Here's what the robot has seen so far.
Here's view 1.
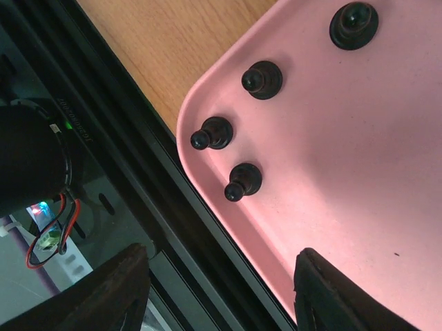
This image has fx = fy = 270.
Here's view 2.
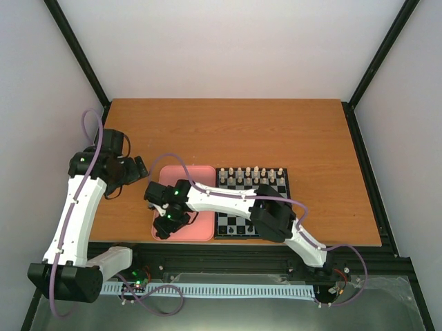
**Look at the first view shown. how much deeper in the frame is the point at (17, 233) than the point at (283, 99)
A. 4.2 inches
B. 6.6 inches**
A. 4.2 inches

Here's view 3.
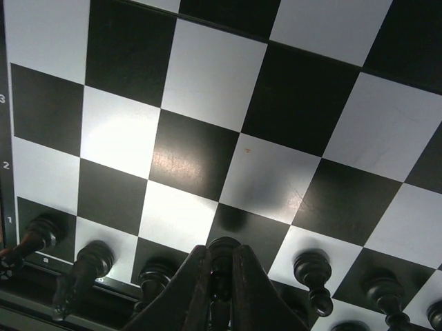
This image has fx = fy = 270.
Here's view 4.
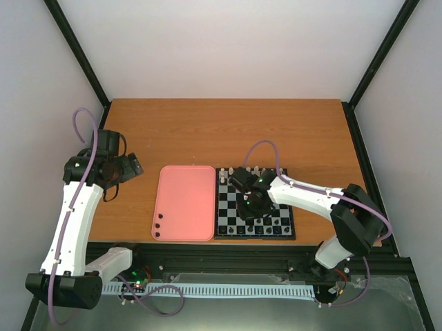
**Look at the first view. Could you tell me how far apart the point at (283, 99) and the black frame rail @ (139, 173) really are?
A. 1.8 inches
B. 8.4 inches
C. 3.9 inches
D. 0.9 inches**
C. 3.9 inches

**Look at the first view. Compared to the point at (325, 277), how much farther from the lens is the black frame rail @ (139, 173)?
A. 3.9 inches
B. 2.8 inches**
A. 3.9 inches

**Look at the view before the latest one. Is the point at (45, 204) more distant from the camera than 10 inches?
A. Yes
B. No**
B. No

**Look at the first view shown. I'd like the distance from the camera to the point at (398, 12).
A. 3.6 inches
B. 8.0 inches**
A. 3.6 inches

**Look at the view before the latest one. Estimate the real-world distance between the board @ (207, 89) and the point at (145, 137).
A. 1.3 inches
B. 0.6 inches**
A. 1.3 inches

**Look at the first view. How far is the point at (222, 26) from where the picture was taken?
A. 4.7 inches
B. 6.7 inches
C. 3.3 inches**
A. 4.7 inches

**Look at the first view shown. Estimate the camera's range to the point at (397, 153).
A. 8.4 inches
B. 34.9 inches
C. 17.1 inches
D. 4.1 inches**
D. 4.1 inches

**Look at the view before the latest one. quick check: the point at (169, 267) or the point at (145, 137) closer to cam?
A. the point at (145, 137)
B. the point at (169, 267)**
A. the point at (145, 137)

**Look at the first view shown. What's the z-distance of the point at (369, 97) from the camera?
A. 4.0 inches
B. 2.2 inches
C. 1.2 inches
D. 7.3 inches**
A. 4.0 inches

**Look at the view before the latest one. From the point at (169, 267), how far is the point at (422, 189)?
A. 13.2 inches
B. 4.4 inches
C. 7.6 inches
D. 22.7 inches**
B. 4.4 inches

